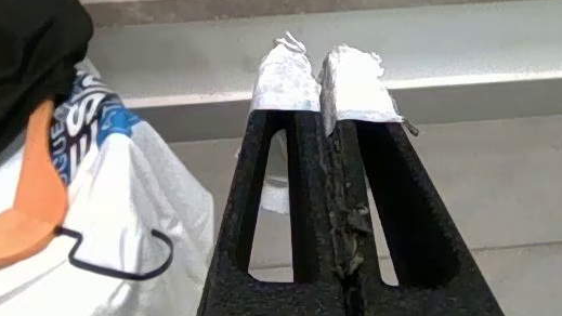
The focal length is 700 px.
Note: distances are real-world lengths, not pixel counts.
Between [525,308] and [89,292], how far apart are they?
565 mm

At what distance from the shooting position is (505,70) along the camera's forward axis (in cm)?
101.7

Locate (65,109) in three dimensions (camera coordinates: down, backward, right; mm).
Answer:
(-42, -590, -183)

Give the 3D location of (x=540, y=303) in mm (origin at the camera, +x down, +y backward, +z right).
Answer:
(170, -865, 309)

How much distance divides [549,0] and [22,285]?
0.750 meters

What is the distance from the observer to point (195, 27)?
0.921 meters

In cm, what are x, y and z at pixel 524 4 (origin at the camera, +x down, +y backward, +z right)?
(-20.6, -93.0, 32.4)

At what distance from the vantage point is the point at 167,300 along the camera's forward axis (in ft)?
1.795

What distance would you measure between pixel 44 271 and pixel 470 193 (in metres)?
0.640

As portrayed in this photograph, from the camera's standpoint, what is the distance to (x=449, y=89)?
3.340ft

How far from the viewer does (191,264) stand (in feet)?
1.904

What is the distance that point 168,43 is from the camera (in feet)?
3.075

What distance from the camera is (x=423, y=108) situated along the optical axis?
104.2 cm

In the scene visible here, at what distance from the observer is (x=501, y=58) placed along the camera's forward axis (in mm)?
998

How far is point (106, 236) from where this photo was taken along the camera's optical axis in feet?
1.612
